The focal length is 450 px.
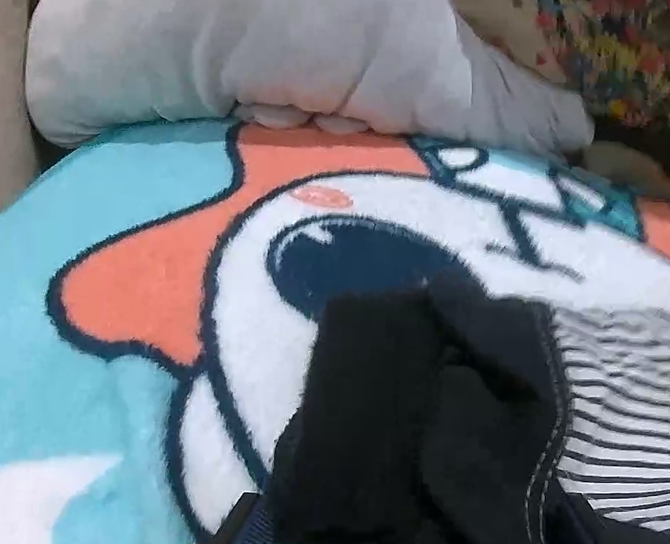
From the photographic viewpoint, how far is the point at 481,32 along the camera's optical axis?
11.19 inches

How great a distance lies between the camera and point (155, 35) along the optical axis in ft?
0.841

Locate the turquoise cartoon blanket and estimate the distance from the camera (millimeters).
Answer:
(53, 430), 135 millimeters

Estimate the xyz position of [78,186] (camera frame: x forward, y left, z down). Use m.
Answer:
(0.266, 0.172, -0.065)

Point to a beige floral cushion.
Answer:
(662, 17)

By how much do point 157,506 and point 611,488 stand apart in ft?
0.475

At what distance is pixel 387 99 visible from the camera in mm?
287

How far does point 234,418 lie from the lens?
0.465 ft

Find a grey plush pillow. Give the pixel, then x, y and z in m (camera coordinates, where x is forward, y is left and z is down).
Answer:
[242,17], at (0.247, 0.063, -0.161)

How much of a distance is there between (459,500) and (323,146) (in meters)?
0.260

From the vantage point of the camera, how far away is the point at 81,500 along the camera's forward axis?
0.385 feet

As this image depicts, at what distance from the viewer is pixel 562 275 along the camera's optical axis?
214 mm

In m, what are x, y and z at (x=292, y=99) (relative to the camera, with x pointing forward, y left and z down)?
(0.301, 0.033, -0.122)

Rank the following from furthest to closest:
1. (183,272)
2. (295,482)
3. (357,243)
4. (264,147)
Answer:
(264,147)
(357,243)
(183,272)
(295,482)

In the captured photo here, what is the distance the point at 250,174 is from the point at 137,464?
19.1cm

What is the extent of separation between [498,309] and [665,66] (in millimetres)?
222

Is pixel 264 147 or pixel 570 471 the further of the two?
pixel 264 147

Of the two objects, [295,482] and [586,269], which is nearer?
[295,482]

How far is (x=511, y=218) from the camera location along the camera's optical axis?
250 mm

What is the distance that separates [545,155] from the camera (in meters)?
0.310
